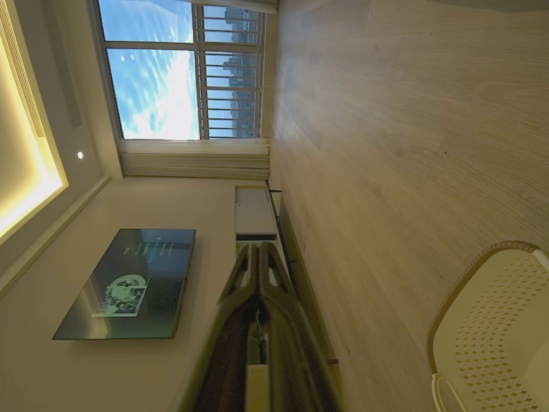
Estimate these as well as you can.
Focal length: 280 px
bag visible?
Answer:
no
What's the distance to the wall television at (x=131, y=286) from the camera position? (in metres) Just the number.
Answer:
2.05
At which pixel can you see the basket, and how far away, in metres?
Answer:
(x=497, y=320), 0.50 meters
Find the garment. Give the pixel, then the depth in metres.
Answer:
can't see any garment
